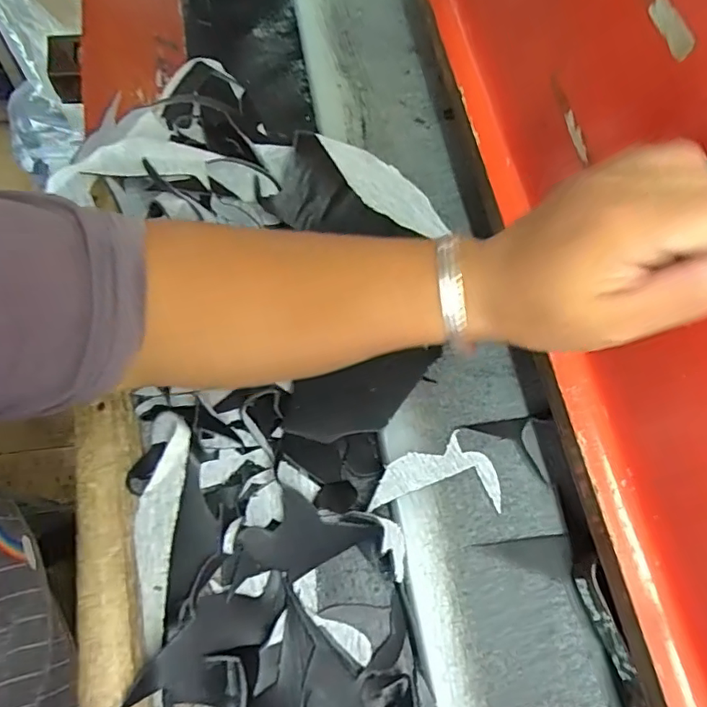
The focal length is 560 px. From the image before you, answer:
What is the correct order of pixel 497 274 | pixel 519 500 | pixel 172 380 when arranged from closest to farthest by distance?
1. pixel 497 274
2. pixel 172 380
3. pixel 519 500

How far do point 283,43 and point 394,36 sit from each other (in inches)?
5.27

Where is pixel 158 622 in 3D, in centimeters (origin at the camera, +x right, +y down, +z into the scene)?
(-14.1, 19.4, 40.0)

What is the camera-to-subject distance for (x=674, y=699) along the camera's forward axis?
334 millimetres

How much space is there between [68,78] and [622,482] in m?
0.681

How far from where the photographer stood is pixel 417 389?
0.469 m

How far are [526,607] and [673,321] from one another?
275 mm

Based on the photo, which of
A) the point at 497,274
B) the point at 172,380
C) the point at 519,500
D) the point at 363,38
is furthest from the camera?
the point at 363,38

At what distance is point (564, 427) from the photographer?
41.3 centimetres

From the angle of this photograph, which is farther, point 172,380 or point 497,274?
point 172,380

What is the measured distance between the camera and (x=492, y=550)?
429mm

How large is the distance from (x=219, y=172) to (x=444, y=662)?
44.5cm

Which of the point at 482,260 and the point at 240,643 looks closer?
the point at 482,260

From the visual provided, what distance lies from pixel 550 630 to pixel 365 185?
1.327ft

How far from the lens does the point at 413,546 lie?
425 mm

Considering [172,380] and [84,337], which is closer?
[84,337]

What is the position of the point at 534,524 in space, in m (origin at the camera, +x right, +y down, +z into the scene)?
(0.142, 0.134, 0.438)

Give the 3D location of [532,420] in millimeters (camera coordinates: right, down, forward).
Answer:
(152, 56, 470)

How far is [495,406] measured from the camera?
474 mm

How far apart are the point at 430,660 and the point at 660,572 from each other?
0.167 m

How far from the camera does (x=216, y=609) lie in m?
0.401

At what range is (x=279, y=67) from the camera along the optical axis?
63.5 cm

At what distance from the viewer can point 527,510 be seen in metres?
0.442
